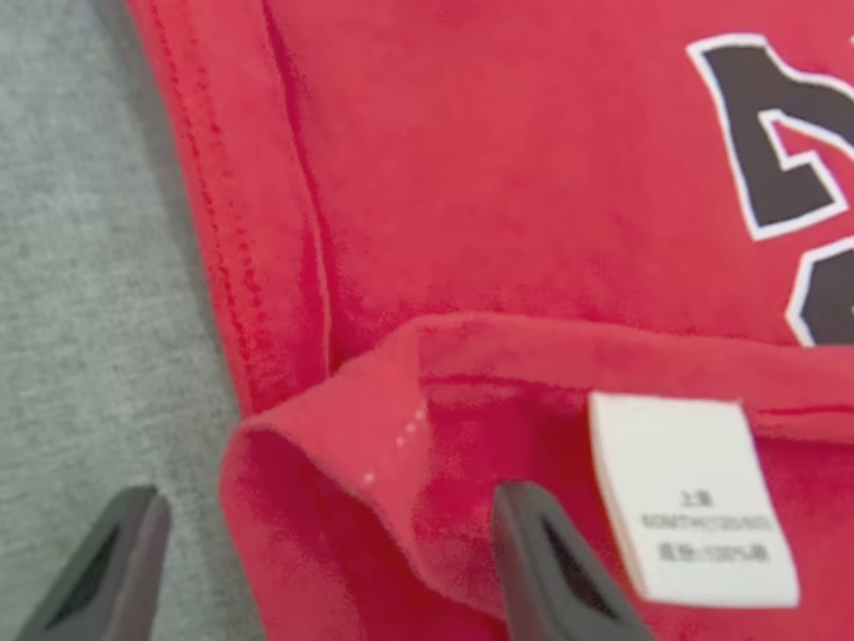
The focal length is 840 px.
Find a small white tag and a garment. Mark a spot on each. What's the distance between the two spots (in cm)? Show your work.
Small white tag: pixel (689, 505), depth ≈ 11.7 cm
Garment: pixel (635, 68), depth ≈ 16.6 cm
Difference in the image plane ≈ 8.5 cm
Depth difference = 16.6 − 11.7 = 4.9 cm
Straight-line distance = √(difference in the image plane² + depth difference²) = √(8.5² + 4.9²) = 9.8 cm
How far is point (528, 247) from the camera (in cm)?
14.9
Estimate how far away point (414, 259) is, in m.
0.141
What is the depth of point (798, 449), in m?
0.160
